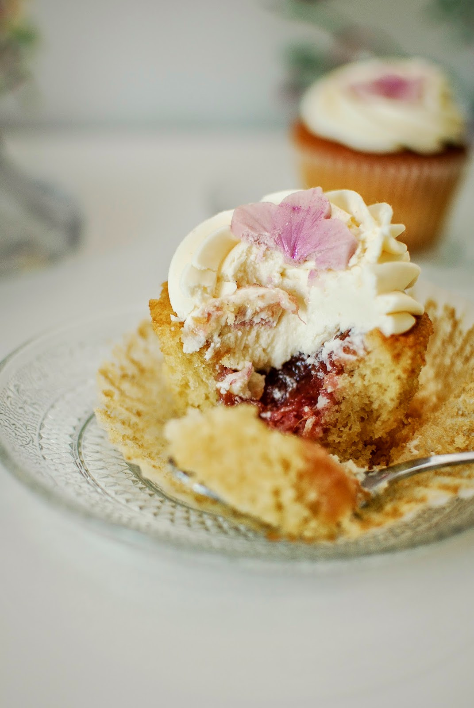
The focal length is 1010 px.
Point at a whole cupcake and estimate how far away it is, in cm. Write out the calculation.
Position in the image: (386, 140)
Edge pixels: (321, 78), (451, 199)
Span in the image = √((451 - 321)² + (199 - 78)²) = 178 px
Real span ≈ 6.8 cm
Depth = focal length · real span / span in the image = 1010 · 6.8 / 178 = 38.6 cm
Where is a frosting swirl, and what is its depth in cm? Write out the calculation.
Position in the image: (289, 290)
Edge pixels: (172, 306), (417, 266)
Span in the image = √((417 - 172)² + (306 - 266)²) = 248 px
Real span ≈ 6.0 cm
Depth = focal length · real span / span in the image = 1010 · 6.0 / 248 = 24.4 cm
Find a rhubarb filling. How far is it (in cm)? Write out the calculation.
Position in the image: (300, 388)
Edge pixels: (227, 405), (363, 350)
Span in the image = √((363 - 227)² + (405 - 350)²) = 147 px
Real span ≈ 3.7 cm
Depth = focal length · real span / span in the image = 1010 · 3.7 / 147 = 25.4 cm
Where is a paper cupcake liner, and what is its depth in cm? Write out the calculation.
Position in the image: (391, 186)
Edge pixels: (299, 160), (450, 201)
Span in the image = √((450 - 299)² + (201 - 160)²) = 156 px
Real span ≈ 6.1 cm
Depth = focal length · real span / span in the image = 1010 · 6.1 / 156 = 39.5 cm
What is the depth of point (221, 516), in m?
0.224
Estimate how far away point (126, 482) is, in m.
0.233
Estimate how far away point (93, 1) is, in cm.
46.7
